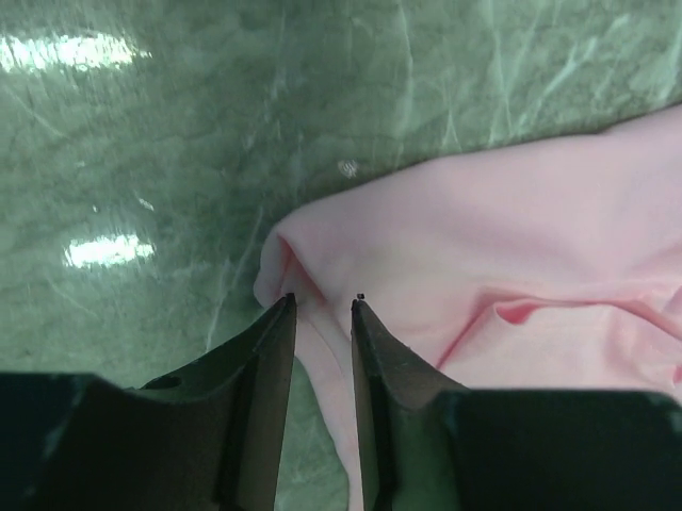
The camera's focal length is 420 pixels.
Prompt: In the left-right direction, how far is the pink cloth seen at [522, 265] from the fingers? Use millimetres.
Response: right: 86 mm

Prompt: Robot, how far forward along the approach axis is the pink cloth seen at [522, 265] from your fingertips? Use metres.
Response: about 0.034 m

